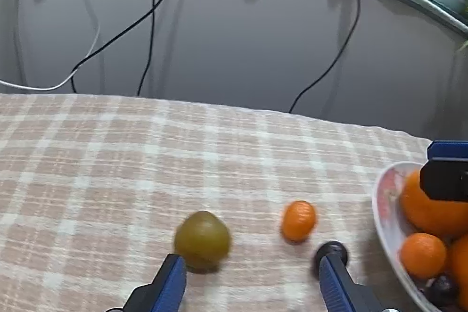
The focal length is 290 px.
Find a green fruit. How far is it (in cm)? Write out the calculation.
Position in the image: (202, 238)
Edges: (183, 222), (221, 260)
Size in pixels = sqrt((221 - 183)^2 + (260 - 222)^2) = 54 px
Actual size ≈ 3.0 cm
Distance from the camera = focal length * actual size / size in pixels = 290 * 3.0 / 54 = 16.1 cm
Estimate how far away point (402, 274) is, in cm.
15.8
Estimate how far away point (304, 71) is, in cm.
44.0
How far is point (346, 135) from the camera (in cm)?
31.4
